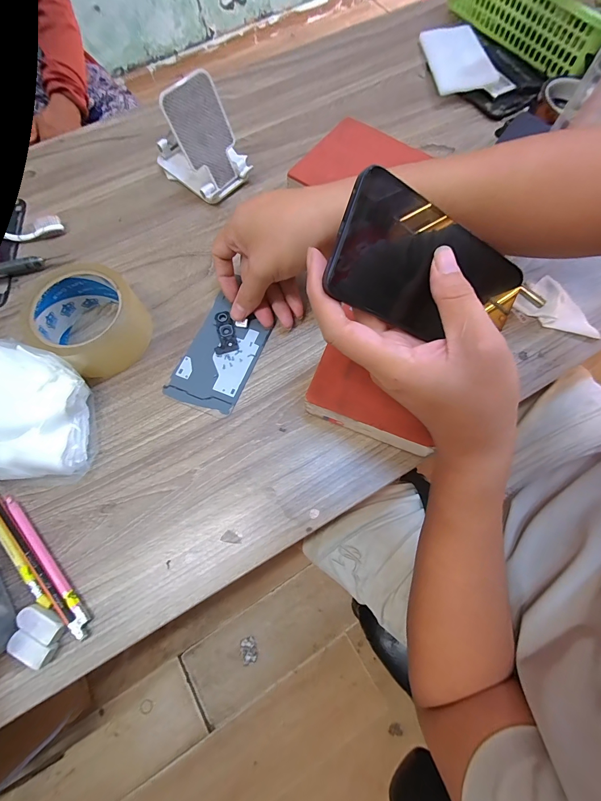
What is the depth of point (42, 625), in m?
0.24
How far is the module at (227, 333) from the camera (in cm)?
34.1
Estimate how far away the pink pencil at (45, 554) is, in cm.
27.2
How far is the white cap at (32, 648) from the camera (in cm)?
24.7
